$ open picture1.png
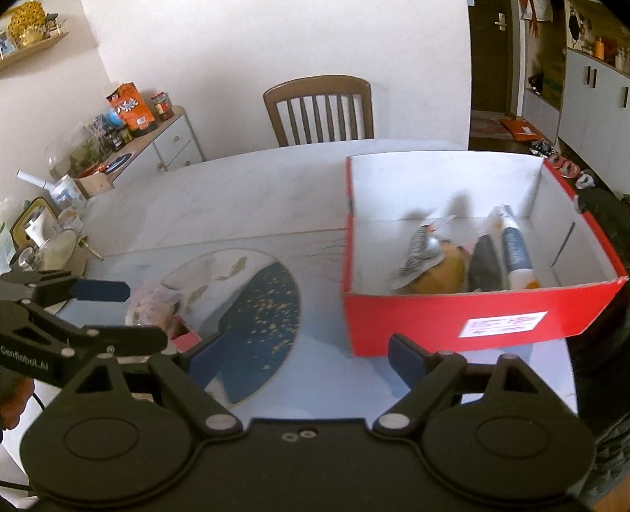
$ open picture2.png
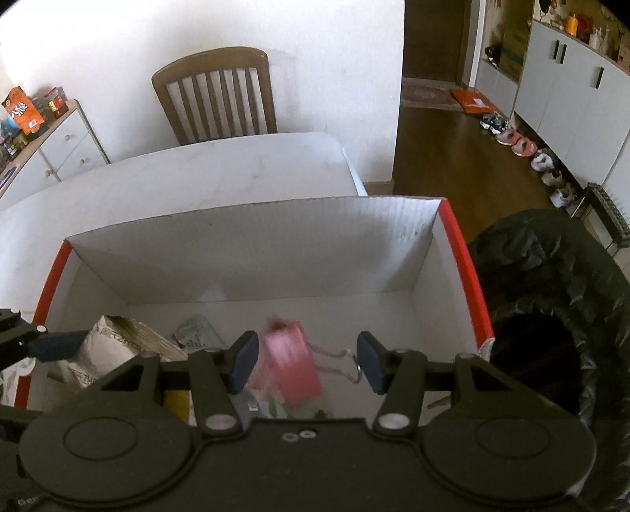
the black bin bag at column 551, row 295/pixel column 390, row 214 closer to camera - pixel column 390, row 214
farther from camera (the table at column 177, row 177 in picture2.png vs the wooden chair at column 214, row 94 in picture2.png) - the wooden chair
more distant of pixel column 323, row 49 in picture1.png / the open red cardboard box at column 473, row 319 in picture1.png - pixel column 323, row 49 in picture1.png
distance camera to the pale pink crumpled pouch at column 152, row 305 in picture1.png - 32 cm
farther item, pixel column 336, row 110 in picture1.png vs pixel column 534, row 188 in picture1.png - pixel column 336, row 110 in picture1.png
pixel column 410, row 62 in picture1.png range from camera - 86 cm
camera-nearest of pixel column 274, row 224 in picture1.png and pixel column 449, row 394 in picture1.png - pixel column 449, row 394 in picture1.png
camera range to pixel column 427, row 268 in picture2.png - 18 cm
